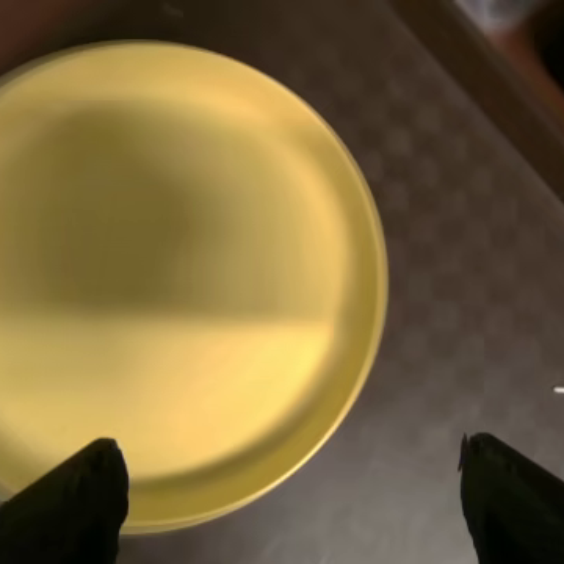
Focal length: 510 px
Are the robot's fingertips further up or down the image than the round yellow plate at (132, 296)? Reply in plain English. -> The robot's fingertips are further down in the image.
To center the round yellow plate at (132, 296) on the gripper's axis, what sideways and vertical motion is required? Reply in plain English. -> To line the gripper up with the round yellow plate at (132, 296) in its own frame, it should move 2.5 inches to the left and 1.0 inches down.
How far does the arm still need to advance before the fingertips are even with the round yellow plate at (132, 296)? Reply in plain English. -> The fingertips would draw even with the round yellow plate after a forward move of 4.5 inches.
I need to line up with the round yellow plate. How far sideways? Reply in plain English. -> Laterally, the round yellow plate lies away from the gripper tips by 2.5 inches to the left.
